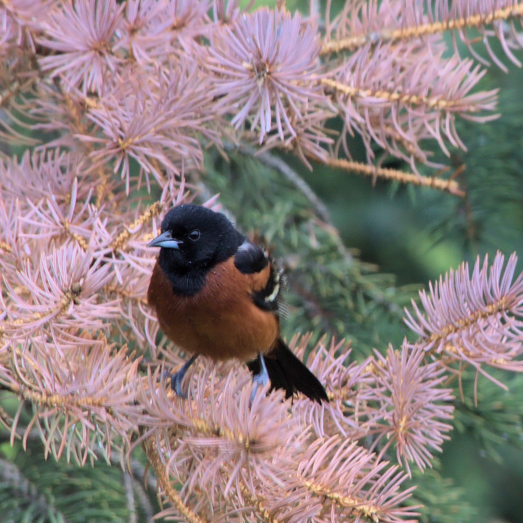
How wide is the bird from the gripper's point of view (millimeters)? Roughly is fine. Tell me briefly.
I'd estimate 50 mm.

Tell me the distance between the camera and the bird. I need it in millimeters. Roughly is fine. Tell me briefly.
Around 340 mm.

